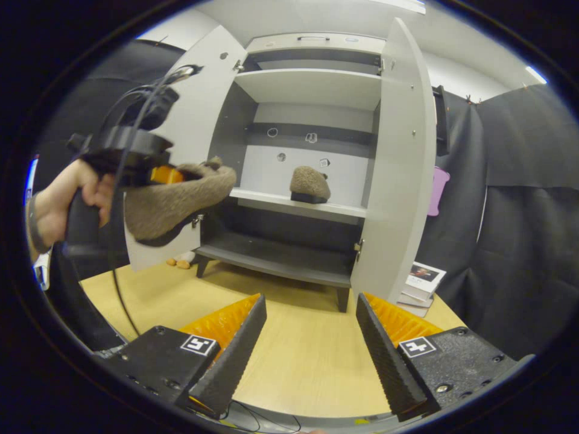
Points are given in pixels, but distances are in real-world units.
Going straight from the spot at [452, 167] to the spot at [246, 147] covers 104cm.
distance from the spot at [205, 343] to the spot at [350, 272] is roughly 48cm
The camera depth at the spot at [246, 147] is 76cm.
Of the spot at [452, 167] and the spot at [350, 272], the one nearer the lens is the spot at [350, 272].
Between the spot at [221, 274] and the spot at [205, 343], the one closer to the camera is the spot at [205, 343].
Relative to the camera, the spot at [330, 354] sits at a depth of 30cm.
